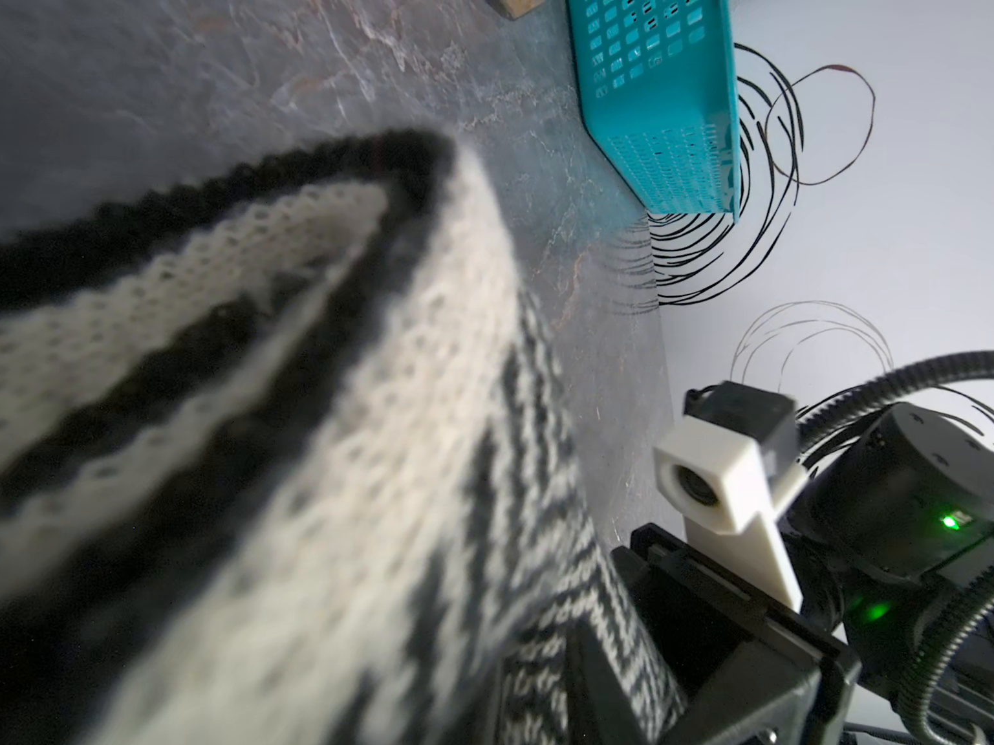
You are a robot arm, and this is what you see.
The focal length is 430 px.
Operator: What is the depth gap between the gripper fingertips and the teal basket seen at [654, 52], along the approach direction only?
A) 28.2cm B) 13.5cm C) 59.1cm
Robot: A
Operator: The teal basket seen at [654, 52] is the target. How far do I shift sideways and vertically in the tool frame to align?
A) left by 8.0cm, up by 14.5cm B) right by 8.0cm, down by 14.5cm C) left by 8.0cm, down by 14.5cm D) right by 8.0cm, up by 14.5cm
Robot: D
